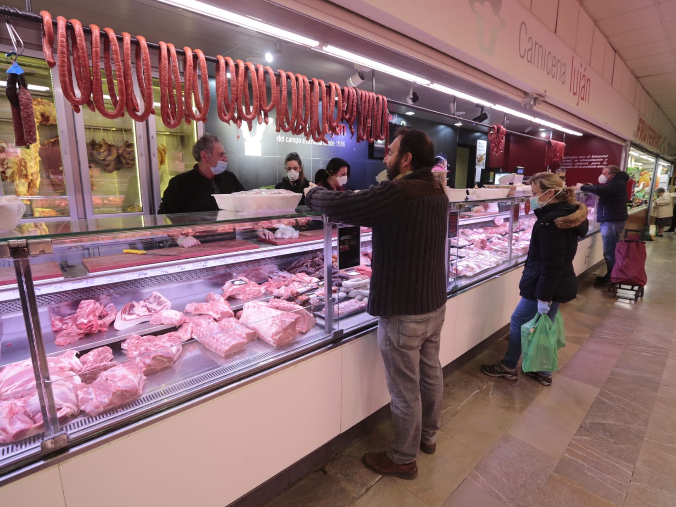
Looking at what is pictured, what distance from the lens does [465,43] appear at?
130 inches

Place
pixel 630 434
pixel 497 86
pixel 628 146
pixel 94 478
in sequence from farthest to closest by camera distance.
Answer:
pixel 628 146, pixel 497 86, pixel 630 434, pixel 94 478

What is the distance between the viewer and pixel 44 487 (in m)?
1.32

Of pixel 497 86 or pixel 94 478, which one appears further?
pixel 497 86

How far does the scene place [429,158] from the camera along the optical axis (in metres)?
2.13

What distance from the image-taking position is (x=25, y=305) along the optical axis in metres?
1.28

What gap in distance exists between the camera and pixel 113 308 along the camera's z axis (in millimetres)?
2194

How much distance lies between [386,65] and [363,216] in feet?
6.90

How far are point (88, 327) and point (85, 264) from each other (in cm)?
44

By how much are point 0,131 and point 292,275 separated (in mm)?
4079

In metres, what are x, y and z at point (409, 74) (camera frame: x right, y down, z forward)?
(0.72, -1.79, 3.67)

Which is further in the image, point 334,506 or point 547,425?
point 547,425

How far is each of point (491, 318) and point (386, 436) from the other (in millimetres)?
1884

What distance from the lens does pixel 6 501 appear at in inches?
49.3

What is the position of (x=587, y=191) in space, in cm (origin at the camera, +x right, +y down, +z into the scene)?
(460, -114, 673)

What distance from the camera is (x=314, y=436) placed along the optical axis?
89.7 inches

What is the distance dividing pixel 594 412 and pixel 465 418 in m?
1.14

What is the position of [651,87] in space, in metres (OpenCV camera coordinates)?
(7.56, -4.01, 8.79)

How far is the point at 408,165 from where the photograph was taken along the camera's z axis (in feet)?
6.90

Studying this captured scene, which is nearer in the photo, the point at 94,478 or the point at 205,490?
the point at 94,478

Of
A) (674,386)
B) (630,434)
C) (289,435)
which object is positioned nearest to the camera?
(289,435)

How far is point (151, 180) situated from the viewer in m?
5.18

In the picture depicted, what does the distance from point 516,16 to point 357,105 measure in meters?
2.10
